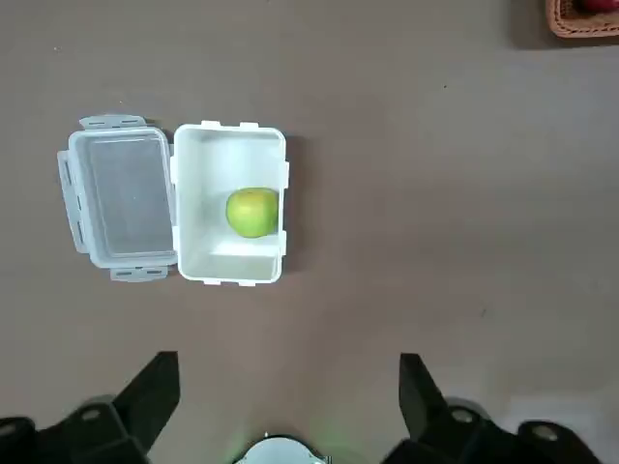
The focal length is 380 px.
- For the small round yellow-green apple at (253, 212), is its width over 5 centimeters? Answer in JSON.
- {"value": true}
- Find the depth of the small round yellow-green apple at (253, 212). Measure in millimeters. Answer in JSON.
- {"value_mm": 519}
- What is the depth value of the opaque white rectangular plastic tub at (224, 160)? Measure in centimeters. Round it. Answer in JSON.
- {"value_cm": 61}
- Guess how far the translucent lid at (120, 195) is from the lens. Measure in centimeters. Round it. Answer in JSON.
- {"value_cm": 62}
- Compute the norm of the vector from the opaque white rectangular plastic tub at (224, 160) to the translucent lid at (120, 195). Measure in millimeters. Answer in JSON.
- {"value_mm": 186}
